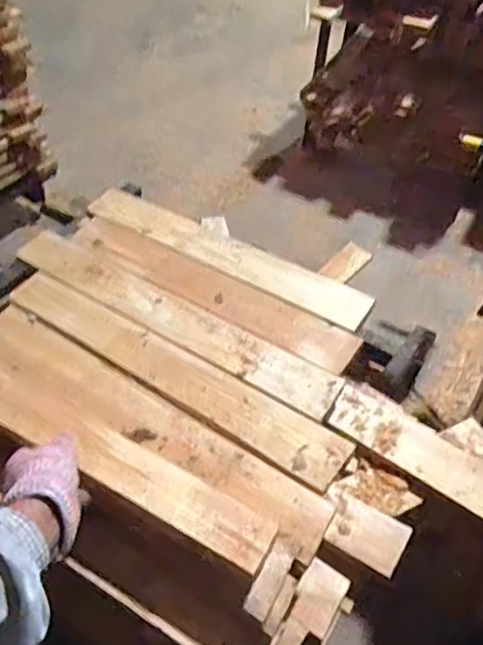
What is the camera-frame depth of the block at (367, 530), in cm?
71.9
